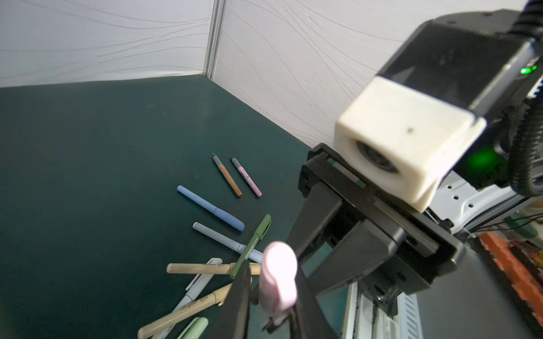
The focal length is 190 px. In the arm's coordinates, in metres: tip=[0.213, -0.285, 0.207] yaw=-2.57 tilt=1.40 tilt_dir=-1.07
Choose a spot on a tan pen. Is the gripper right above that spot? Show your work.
Tan pen: pixel (215, 158)
Where the gripper would land: (266, 272)
Offset right in the picture ≈ -0.049 m
Offset up in the picture ≈ 0.306 m
Picture right, in the arm's axes = (cos(yaw), sin(yaw)) = (cos(-2.57), sin(-2.57)) = (-0.841, -0.541)
Picture up, in the arm's axes = (-sin(yaw), cos(yaw)) = (0.541, -0.841)
Move = offset right × picture right + offset up × picture up = -0.049 × (-0.841, -0.541) + 0.306 × (0.541, -0.841) = (0.207, -0.231) m
New position = tip + move = (0.213, -0.285) + (0.207, -0.231) = (0.420, -0.516) m
Length of the move = √(0.207² + (-0.231)²) = 0.310 m
Lined up (within 0.02 m)? 0.310 ≥ 0.02, so no
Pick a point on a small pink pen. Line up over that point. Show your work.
Small pink pen: pixel (234, 160)
Where the gripper would land: (266, 272)
Offset right in the picture ≈ -0.007 m
Offset up in the picture ≈ 0.318 m
Picture right, in the arm's axes = (cos(yaw), sin(yaw)) = (cos(-2.57), sin(-2.57)) = (-0.841, -0.541)
Picture up, in the arm's axes = (-sin(yaw), cos(yaw)) = (0.541, -0.841)
Move = offset right × picture right + offset up × picture up = -0.007 × (-0.841, -0.541) + 0.318 × (0.541, -0.841) = (0.178, -0.264) m
New position = tip + move = (0.213, -0.285) + (0.178, -0.264) = (0.391, -0.549) m
Length of the move = √(0.178² + (-0.264)²) = 0.318 m
Lined up to begin with (within 0.02 m)? 0.318 ≥ 0.02, so no
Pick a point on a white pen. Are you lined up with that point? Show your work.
White pen: pixel (200, 280)
Where the gripper would land: (266, 272)
Offset right in the picture ≈ -0.020 m
Offset up in the picture ≈ 0.069 m (as if seen from straight overhead; perspective puts the point's pixel below the landing spot)
Picture right, in the arm's axes = (cos(yaw), sin(yaw)) = (cos(-2.57), sin(-2.57)) = (-0.841, -0.541)
Picture up, in the arm's axes = (-sin(yaw), cos(yaw)) = (0.541, -0.841)
Move = offset right × picture right + offset up × picture up = -0.020 × (-0.841, -0.541) + 0.069 × (0.541, -0.841) = (0.054, -0.047) m
New position = tip + move = (0.213, -0.285) + (0.054, -0.047) = (0.267, -0.332) m
Length of the move = √(0.054² + (-0.047)²) = 0.072 m
Lined up (within 0.02 m)? 0.072 ≥ 0.02, so no
